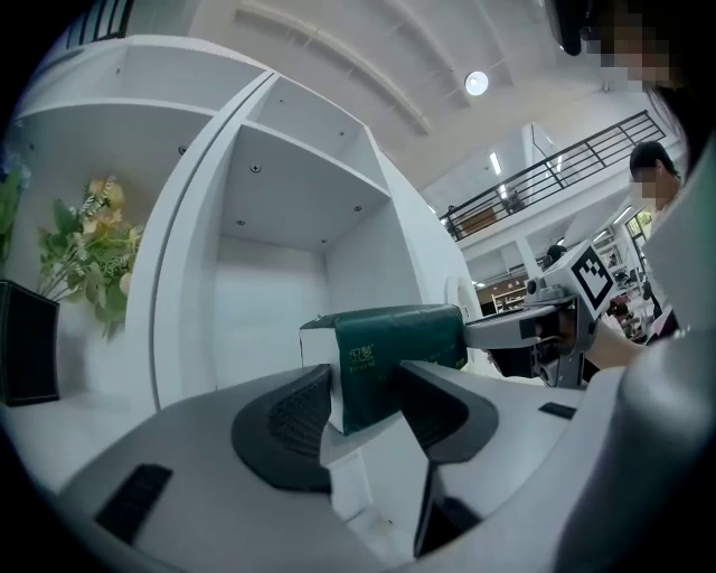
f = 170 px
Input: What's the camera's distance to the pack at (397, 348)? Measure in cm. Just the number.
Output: 10.3
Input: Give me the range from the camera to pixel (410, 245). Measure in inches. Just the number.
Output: 10.7
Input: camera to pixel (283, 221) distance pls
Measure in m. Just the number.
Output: 0.302
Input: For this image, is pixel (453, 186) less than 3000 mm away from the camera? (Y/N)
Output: N
